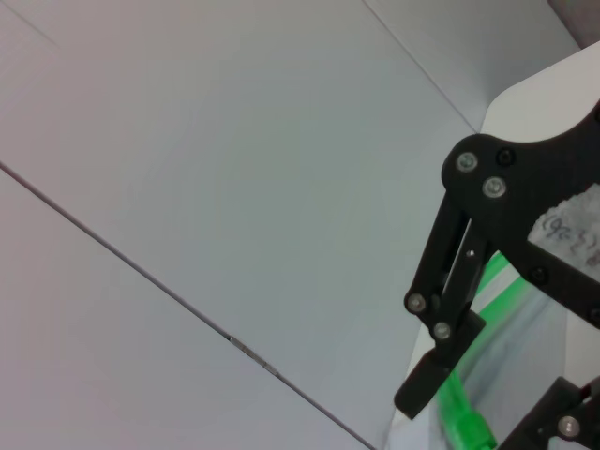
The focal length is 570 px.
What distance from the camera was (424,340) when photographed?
514 mm

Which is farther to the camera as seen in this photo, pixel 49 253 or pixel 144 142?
pixel 144 142

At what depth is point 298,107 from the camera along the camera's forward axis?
1.619ft

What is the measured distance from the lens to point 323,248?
47.6 cm

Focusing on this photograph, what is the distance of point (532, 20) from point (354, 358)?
0.56 meters

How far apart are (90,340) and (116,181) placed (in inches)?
4.13

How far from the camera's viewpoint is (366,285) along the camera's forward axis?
0.50 metres

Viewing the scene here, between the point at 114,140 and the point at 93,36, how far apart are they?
0.07 meters

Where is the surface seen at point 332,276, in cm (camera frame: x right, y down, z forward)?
(3.2, 4.1, 47.5)

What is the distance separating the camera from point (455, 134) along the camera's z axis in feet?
2.06

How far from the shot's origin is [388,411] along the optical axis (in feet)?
1.58

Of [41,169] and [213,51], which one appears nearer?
[41,169]

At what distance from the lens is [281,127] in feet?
1.56

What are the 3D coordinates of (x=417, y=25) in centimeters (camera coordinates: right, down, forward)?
(13.3, -21.7, 61.9)

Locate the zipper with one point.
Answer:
(466,412)

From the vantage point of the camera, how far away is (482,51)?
68.5 cm

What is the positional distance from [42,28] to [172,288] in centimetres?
18.9

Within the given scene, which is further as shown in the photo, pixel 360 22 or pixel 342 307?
pixel 360 22

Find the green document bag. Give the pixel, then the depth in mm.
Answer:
[553,352], 406 mm
